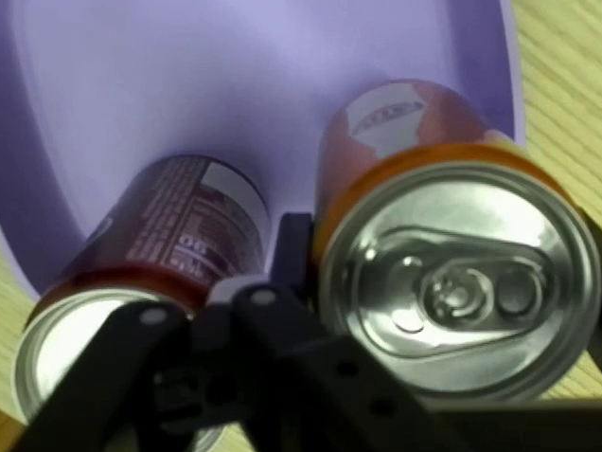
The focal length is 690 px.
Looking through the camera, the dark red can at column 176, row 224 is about 19.3cm away.
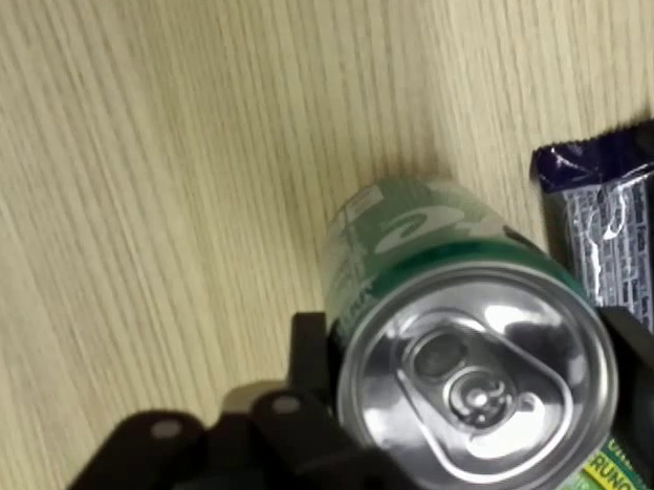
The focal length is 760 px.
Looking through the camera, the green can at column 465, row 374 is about 14.7cm away.
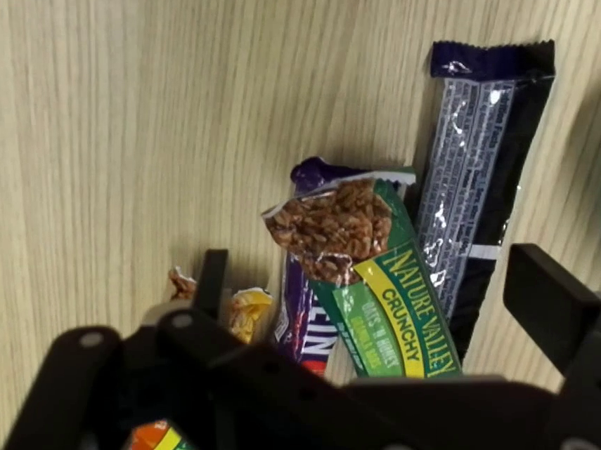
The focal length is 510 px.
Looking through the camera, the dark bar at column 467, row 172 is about 20.6cm away.
